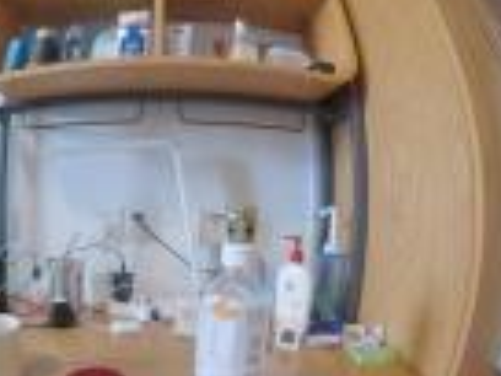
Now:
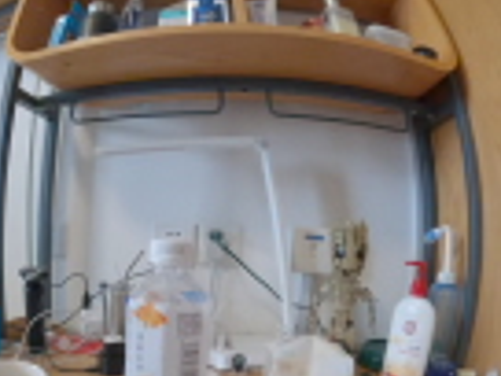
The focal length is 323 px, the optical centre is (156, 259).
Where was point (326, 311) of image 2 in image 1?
hidden
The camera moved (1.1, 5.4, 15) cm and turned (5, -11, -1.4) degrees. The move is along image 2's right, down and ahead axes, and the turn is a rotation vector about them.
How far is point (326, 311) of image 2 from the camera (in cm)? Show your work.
In image 1: hidden, so can't triangulate
Depth by eye ≈ 51.2 cm
